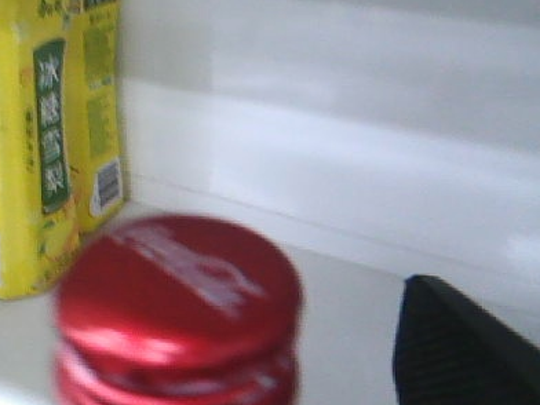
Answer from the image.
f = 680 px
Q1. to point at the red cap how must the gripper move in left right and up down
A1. left: 0.3 cm, then up: 2.2 cm

